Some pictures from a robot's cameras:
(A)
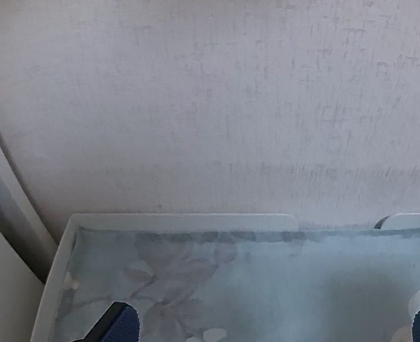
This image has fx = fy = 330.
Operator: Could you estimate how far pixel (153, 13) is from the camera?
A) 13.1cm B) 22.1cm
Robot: B
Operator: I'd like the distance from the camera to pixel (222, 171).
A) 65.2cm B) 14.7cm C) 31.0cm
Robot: C
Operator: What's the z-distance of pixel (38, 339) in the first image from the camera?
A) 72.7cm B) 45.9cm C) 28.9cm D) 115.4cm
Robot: C
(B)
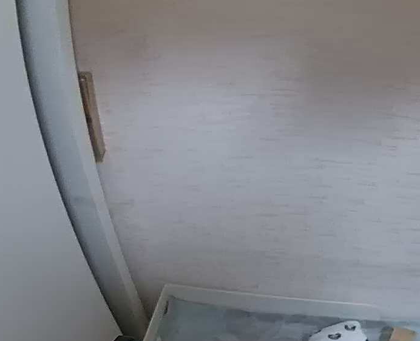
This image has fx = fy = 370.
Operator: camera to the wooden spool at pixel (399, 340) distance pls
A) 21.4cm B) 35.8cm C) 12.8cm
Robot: B
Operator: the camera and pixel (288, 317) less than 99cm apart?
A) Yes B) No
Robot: A
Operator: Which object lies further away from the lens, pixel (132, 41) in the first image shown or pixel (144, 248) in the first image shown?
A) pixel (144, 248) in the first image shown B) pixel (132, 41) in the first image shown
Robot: A
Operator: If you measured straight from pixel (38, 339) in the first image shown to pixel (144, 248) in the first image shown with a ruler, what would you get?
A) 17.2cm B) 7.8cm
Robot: A
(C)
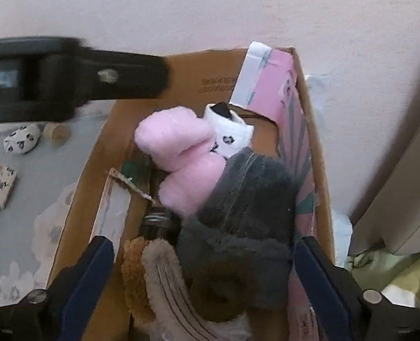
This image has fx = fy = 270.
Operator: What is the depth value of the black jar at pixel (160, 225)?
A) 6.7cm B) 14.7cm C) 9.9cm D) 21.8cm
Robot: D
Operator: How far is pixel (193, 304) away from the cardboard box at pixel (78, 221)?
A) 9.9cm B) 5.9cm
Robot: A
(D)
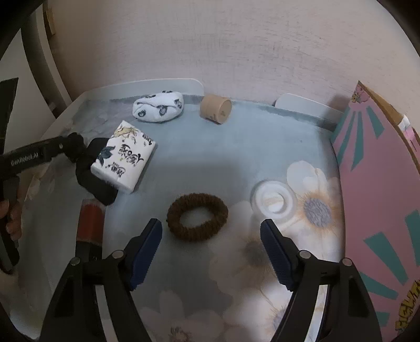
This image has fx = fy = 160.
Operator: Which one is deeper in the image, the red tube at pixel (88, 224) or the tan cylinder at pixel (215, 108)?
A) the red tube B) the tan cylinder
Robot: B
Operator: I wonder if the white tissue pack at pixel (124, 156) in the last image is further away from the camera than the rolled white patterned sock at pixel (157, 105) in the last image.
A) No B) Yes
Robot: A
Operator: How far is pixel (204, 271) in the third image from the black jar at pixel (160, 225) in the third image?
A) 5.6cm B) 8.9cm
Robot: A
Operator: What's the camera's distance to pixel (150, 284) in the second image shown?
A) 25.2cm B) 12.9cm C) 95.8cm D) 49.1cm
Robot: D
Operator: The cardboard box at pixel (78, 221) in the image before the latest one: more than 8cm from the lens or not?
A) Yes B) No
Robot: A
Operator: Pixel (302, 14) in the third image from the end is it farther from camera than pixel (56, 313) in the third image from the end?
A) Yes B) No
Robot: B
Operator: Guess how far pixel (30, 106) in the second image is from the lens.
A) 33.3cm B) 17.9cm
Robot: A
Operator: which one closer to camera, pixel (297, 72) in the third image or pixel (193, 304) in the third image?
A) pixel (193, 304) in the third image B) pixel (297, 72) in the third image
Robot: A
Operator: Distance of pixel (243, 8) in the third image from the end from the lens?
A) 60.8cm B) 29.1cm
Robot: B
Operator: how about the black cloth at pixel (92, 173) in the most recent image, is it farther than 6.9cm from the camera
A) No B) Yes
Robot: B
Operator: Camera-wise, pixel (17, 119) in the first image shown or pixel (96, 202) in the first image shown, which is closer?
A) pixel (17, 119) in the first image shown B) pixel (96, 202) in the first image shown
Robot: A
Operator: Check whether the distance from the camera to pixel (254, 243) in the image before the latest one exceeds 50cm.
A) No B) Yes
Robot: A
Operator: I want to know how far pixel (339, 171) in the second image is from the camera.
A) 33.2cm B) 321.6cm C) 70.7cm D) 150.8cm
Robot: A
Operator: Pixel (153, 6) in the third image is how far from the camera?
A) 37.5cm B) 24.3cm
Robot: B
